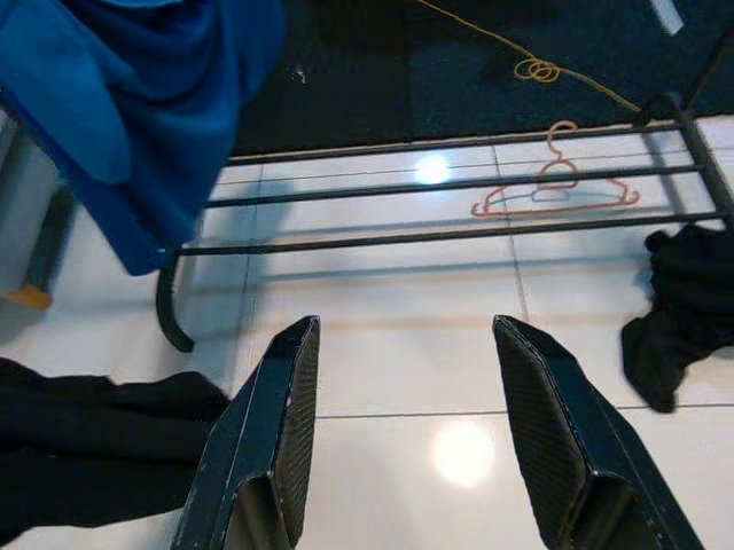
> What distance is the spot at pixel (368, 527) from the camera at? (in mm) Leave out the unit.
745
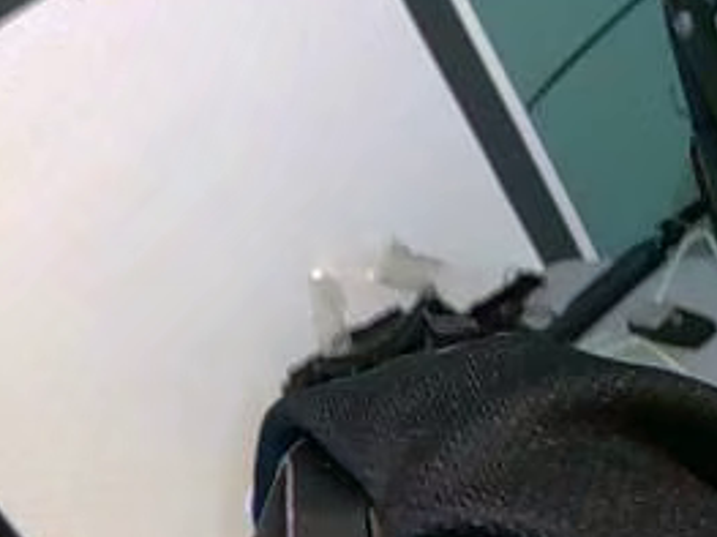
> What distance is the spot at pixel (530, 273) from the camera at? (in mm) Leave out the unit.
1489
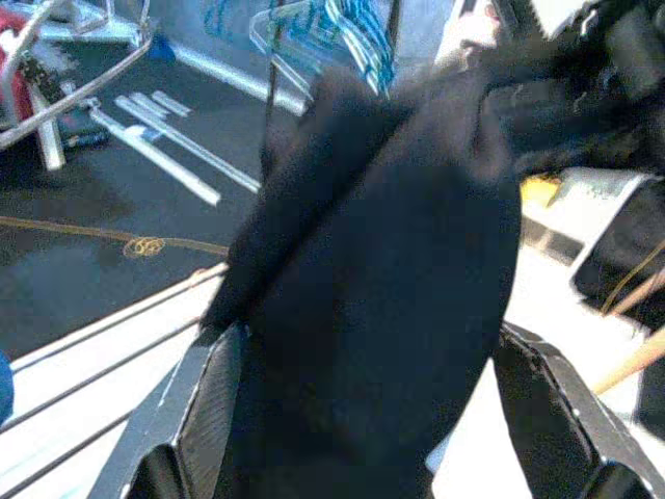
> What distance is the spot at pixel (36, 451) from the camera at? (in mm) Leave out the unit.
810
